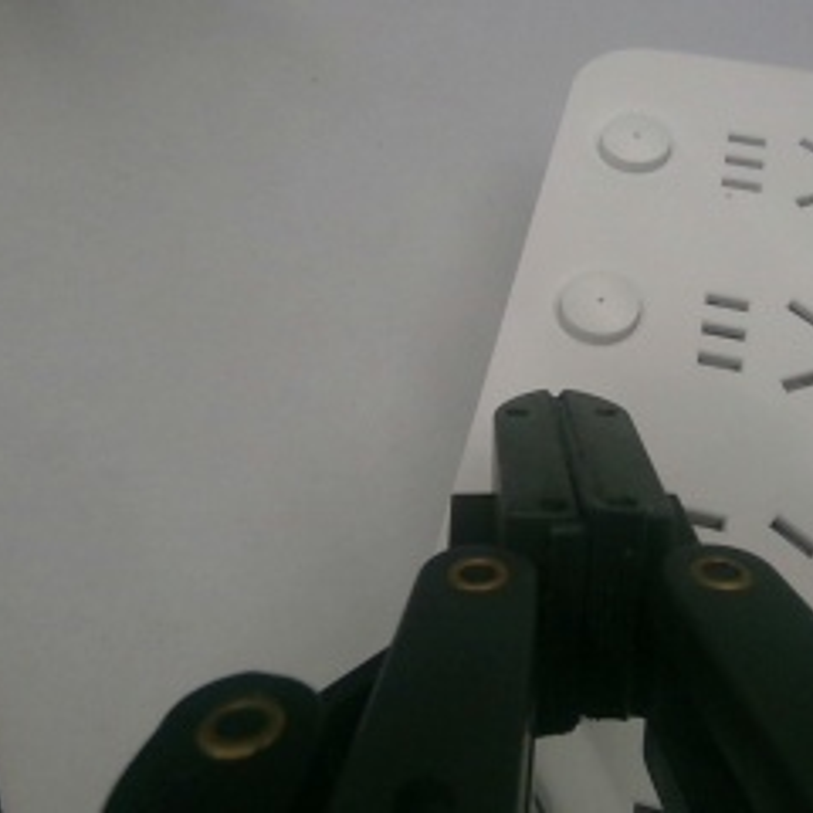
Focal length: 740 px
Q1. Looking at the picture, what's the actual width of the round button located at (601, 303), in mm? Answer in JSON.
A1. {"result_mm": 14}

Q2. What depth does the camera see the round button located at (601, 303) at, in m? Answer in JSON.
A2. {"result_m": 0.131}

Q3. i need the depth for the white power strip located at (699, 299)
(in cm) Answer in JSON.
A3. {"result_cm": 13.3}

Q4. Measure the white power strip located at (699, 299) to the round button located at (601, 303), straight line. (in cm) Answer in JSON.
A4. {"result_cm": 1.8}

